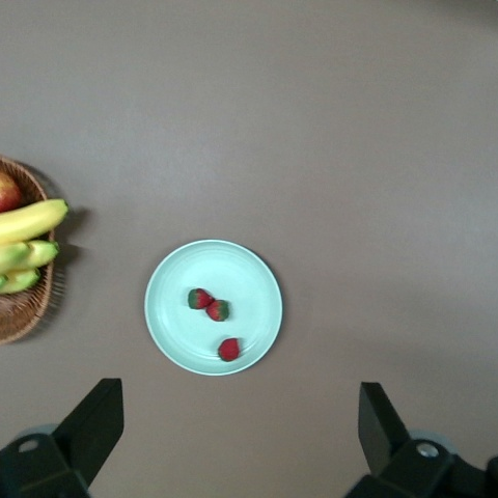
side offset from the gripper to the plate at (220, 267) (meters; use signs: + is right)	-0.059
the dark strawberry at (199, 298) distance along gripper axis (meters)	0.406
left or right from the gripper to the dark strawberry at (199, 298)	left
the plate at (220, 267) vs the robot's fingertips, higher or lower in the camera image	higher
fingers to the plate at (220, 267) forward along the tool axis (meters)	0.434
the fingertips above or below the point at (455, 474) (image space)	above
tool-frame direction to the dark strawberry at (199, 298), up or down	down
